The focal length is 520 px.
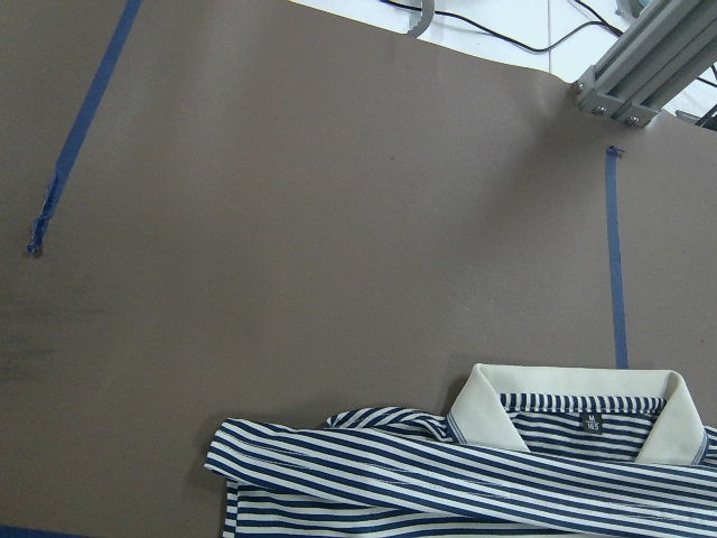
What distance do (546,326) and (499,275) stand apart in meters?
0.049

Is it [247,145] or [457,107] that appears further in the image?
[457,107]

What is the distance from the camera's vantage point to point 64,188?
324mm

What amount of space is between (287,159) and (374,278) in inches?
4.14

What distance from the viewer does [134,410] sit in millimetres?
289

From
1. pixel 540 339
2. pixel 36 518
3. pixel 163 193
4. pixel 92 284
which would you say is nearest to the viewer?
pixel 36 518

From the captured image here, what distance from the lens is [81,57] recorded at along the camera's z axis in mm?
360

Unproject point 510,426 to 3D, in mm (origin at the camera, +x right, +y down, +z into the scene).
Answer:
(94, 96, 324)

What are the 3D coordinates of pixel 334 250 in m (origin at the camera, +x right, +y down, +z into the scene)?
(-0.017, -0.015, 0.352)

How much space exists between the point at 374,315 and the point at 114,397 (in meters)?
0.160

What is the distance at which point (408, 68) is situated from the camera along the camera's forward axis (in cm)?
42.6

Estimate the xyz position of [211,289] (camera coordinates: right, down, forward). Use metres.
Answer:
(-0.092, 0.011, 0.323)

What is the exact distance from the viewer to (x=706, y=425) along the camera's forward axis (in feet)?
1.221

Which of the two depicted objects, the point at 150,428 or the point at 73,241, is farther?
the point at 73,241

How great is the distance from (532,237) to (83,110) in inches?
12.92

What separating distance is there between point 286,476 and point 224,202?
0.579ft

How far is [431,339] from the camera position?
34.5cm

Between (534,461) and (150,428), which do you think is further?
(534,461)

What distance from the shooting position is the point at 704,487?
34.8 cm

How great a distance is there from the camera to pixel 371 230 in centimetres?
36.4

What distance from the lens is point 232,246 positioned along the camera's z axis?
0.336 m

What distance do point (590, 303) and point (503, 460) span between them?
140mm

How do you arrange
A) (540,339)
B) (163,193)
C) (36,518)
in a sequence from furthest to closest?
(540,339)
(163,193)
(36,518)
